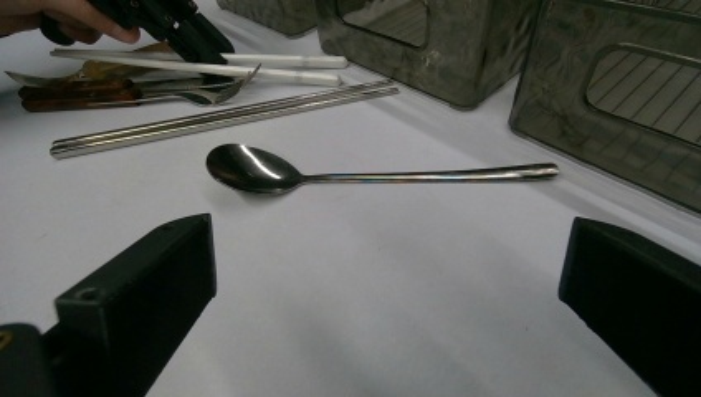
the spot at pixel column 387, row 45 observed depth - 9 inches
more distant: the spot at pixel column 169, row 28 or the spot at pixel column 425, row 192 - The spot at pixel column 169, row 28
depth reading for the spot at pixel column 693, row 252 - 6 inches
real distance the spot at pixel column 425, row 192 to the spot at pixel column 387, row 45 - 5 inches
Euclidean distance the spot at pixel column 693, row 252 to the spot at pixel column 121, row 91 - 14 inches
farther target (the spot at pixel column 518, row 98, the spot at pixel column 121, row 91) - The spot at pixel column 121, row 91
